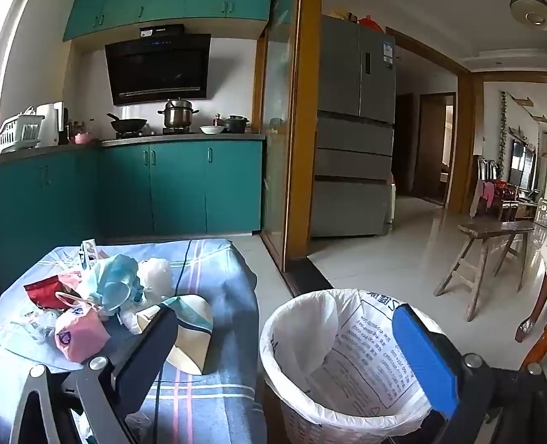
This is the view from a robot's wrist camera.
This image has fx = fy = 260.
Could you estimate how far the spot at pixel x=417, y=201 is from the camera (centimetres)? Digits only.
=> 400.8
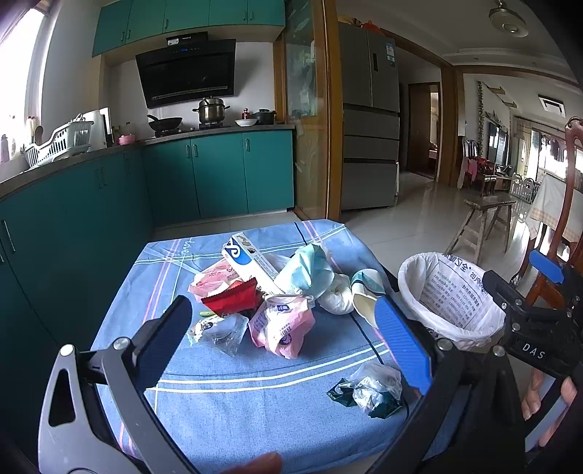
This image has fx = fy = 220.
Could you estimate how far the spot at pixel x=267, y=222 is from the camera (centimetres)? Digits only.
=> 189.8
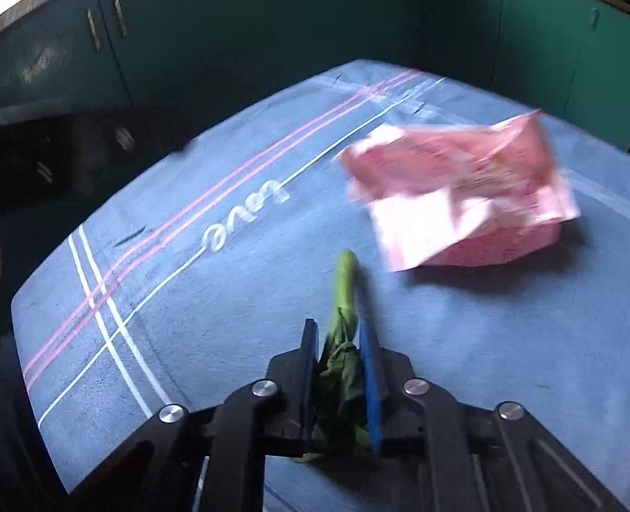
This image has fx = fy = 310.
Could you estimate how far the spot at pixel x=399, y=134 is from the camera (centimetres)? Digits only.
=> 14.6
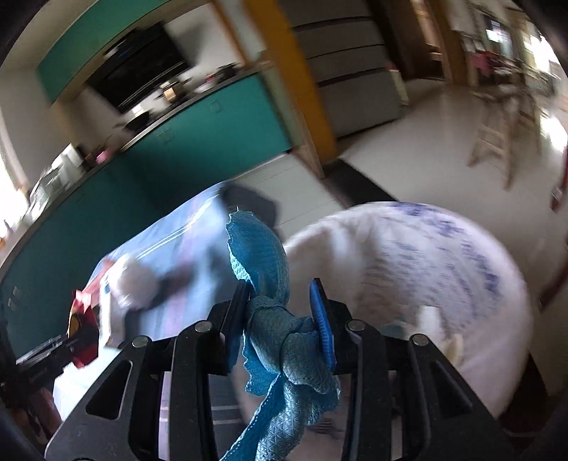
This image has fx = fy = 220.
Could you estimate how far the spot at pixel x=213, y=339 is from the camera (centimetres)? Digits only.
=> 7.2
